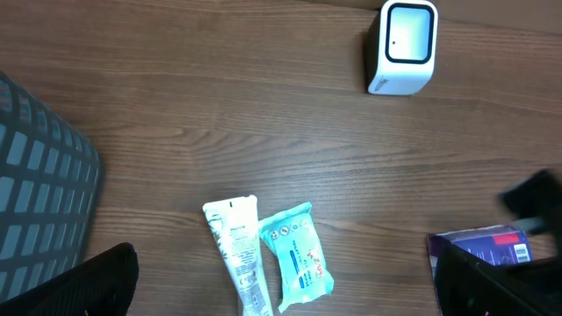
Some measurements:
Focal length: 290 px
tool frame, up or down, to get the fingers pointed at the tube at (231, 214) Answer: down
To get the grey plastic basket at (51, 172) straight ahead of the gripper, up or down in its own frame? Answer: down
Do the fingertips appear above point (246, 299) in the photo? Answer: yes
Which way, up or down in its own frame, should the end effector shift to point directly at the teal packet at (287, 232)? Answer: down
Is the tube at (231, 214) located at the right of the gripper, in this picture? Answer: no
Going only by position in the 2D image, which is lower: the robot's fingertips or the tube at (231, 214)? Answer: the robot's fingertips
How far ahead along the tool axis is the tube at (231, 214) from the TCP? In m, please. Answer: 0.240 m
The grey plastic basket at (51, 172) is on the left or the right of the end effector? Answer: left
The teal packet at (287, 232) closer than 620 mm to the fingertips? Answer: yes
